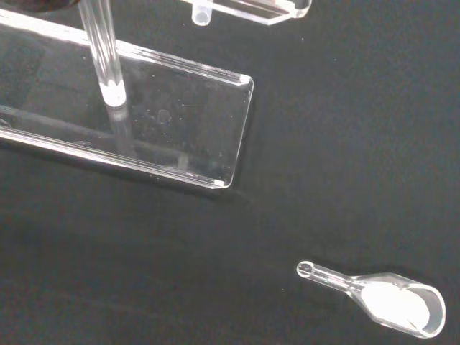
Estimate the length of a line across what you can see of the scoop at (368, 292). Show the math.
True size ≈ 10.6 cm
Edges: (297, 267), (444, 319)
Apparent size = √((444 - 297)² + (319 - 267)²) = 156 px
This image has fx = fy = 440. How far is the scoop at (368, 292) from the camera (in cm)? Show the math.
Depth = focal length × true size / apparent size = 440 × 10.6 / 156 = 29.9 cm
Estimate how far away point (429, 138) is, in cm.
36.9
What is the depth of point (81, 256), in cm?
29.7
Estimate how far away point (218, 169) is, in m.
0.331
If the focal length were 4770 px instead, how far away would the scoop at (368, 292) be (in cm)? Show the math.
Depth = focal length × true size / apparent size = 4770 × 10.6 / 156 = 324.1 cm
